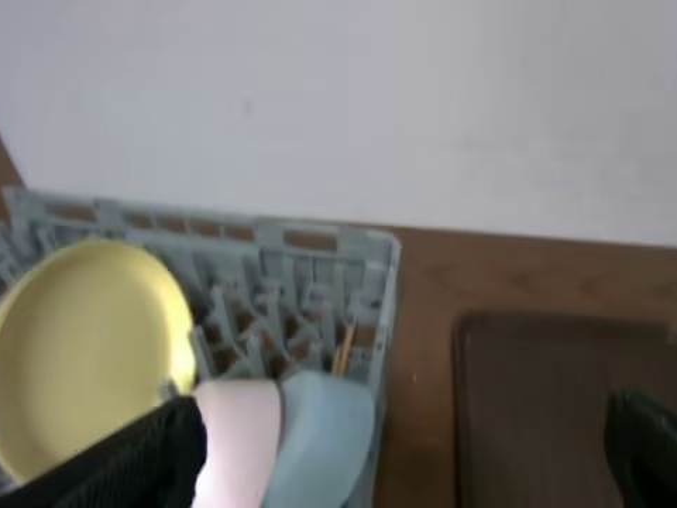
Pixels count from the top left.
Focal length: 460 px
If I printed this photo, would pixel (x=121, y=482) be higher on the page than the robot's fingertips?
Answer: no
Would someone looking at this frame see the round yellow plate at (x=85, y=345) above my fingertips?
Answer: yes
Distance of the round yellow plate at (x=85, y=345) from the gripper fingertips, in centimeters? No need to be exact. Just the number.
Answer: 36
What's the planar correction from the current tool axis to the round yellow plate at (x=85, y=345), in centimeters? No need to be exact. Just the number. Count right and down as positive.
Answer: (-24, 15)
